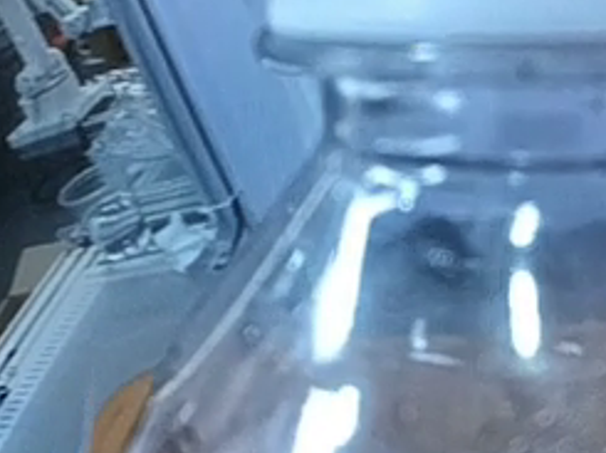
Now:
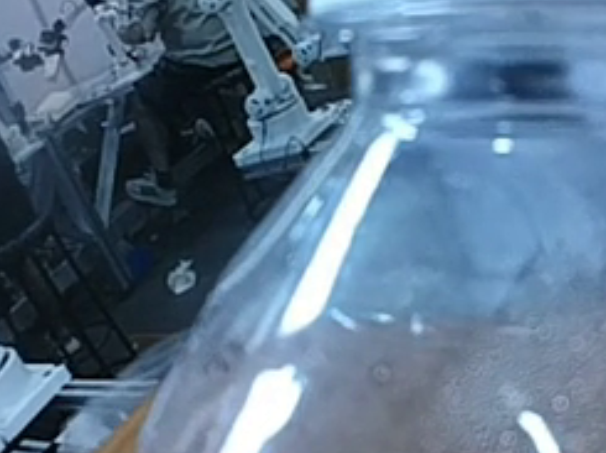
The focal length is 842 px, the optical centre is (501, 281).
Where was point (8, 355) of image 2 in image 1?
out of view
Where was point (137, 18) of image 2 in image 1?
out of view
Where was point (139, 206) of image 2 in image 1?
out of view
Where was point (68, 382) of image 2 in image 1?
out of view
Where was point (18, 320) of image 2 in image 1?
out of view
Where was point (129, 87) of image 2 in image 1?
out of view
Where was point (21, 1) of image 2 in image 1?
out of view
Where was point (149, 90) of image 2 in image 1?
out of view
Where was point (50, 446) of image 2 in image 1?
out of view
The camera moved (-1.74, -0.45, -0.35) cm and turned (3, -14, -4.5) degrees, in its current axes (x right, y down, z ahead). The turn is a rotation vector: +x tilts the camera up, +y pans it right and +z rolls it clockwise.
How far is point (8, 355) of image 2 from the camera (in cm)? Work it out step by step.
Match in image 1: out of view, so can't triangulate
Depth by eye ≈ 91.7 cm
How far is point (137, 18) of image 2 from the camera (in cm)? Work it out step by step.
Match in image 1: out of view, so can't triangulate
Depth by eye ≈ 322.1 cm
